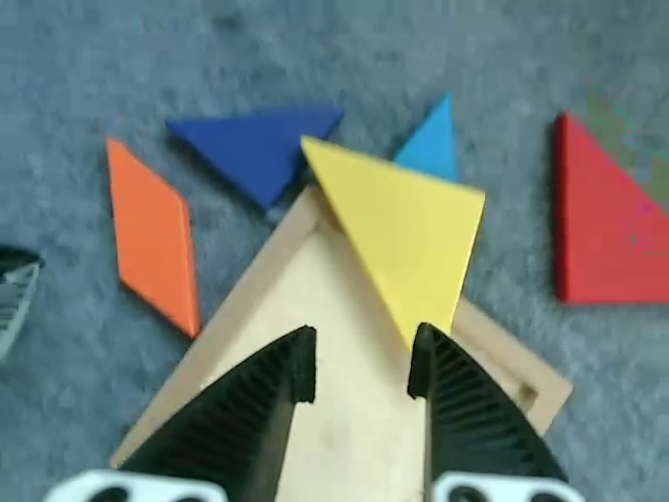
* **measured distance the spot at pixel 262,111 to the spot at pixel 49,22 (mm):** 85
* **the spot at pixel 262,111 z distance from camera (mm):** 179
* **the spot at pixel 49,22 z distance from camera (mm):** 175
